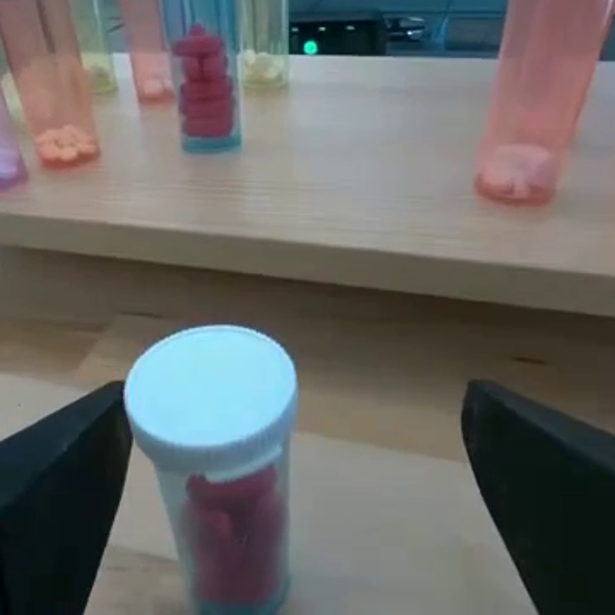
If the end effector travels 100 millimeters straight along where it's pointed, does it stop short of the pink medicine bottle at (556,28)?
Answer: nope
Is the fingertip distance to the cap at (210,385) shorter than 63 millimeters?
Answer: yep
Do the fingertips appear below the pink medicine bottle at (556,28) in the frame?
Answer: yep
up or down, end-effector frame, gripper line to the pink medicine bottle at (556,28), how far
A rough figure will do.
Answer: up by 72 millimeters
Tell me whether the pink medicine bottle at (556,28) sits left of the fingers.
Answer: nope
